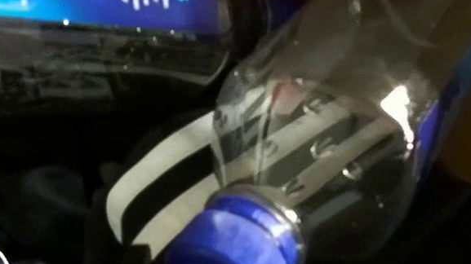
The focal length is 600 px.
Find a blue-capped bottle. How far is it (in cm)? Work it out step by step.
Location: (337, 107)
Endpoints: (232, 73), (422, 177)
Size in the image = √((422 - 232)² + (177 - 73)²) = 217 px
Real size ≈ 6.3 cm
Depth = focal length × real size / size in the image = 600 × 6.3 / 217 = 17.4 cm
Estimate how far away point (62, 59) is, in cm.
17.0
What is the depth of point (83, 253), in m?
0.231
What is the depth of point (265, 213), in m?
0.153
